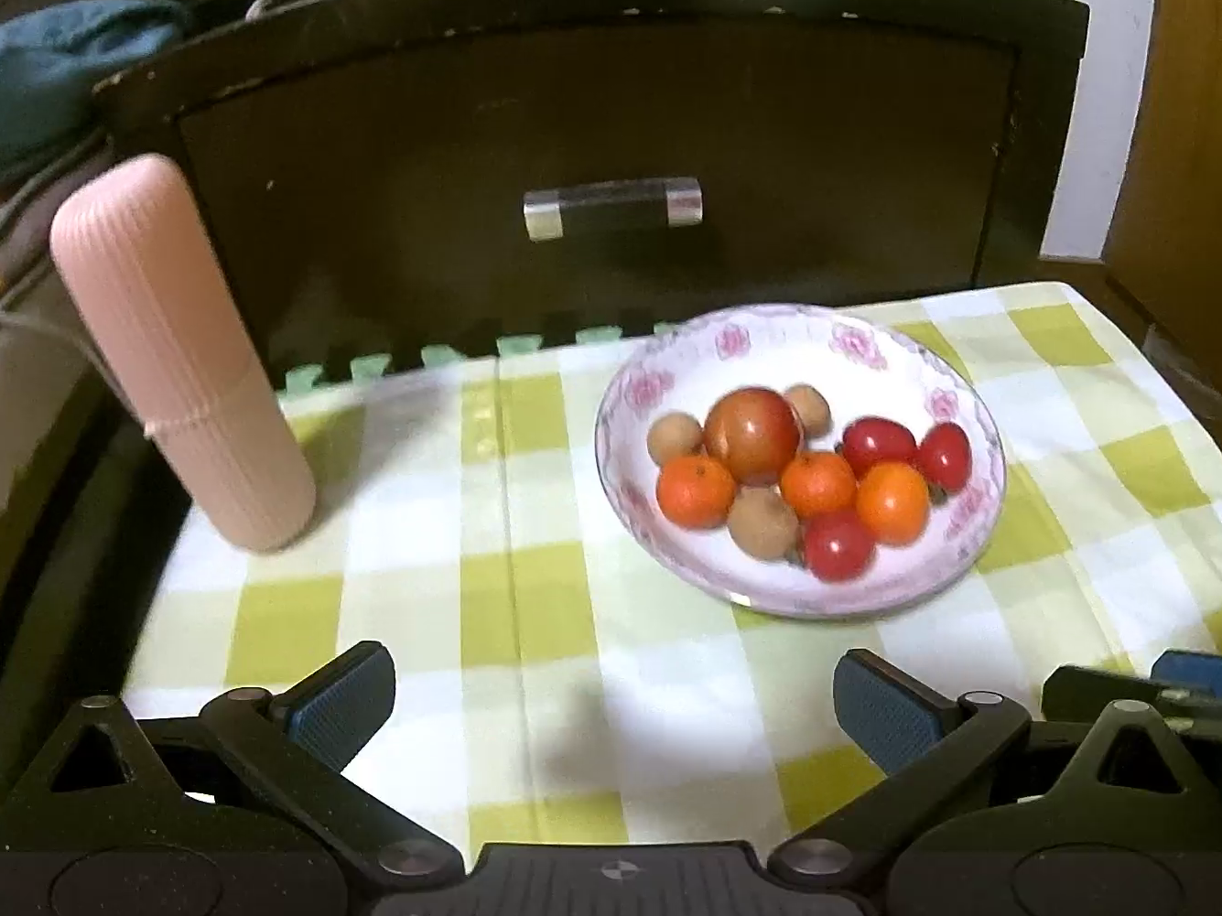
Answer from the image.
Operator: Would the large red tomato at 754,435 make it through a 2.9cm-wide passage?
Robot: No.
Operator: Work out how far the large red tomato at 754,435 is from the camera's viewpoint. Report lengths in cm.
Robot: Maybe 27.9cm.
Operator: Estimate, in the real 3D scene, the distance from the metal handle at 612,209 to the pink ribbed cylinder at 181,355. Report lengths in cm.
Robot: Close to 21.3cm.
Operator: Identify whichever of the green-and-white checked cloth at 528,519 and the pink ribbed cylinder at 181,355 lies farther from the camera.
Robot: the green-and-white checked cloth
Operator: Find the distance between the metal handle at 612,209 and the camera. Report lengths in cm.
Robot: It's 32.1cm away.
